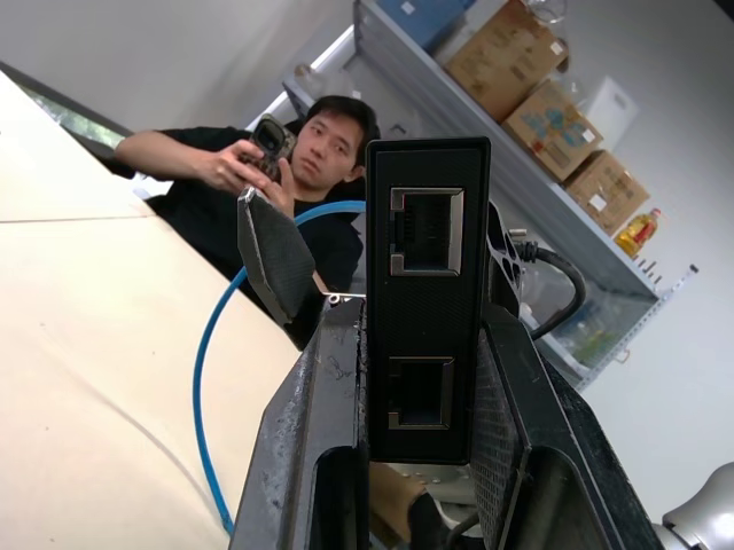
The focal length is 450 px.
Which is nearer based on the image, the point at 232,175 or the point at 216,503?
the point at 216,503

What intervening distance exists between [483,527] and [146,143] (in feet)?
3.334

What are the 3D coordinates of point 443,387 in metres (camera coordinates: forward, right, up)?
(0.083, 0.014, -0.020)

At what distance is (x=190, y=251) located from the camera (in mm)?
629

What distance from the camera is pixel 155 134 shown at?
93.0 cm

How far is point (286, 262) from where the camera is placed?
5.42 inches

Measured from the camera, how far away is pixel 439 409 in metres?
0.083

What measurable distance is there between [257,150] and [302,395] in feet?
2.753

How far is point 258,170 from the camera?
854 millimetres

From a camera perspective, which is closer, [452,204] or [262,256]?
[452,204]

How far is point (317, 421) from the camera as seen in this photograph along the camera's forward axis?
0.062 meters

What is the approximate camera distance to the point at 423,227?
81mm

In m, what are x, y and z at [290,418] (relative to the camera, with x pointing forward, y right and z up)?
(0.065, -0.011, -0.021)

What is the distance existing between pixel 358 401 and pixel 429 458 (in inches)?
1.18

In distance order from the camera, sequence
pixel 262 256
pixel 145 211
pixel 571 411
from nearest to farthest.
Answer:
pixel 571 411 < pixel 262 256 < pixel 145 211

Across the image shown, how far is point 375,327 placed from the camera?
82 millimetres

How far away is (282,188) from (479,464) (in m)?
0.839

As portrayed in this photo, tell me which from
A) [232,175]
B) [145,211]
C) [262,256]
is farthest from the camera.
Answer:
[232,175]

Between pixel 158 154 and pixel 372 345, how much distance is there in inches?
38.13

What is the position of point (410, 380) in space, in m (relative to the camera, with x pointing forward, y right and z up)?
(0.082, 0.008, -0.019)

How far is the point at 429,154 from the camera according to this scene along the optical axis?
79 mm

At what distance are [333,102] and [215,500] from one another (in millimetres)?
968

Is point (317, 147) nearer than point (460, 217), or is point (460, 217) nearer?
point (460, 217)
